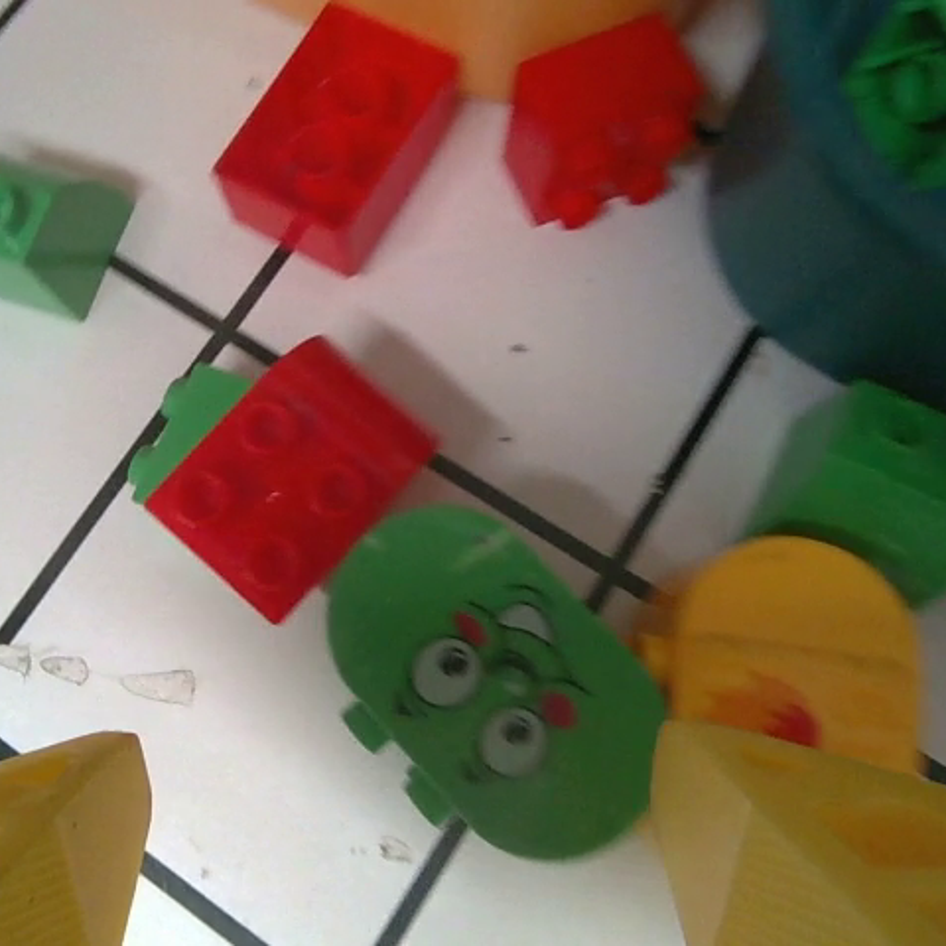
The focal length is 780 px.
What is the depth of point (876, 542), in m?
0.137
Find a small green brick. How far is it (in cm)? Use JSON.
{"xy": [6, 227], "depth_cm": 14.9}
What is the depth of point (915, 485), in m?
0.132
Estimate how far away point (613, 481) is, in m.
0.164
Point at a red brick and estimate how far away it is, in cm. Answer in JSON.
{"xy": [337, 129], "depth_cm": 16.1}
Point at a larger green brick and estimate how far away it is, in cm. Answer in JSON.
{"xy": [903, 483], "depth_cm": 13.2}
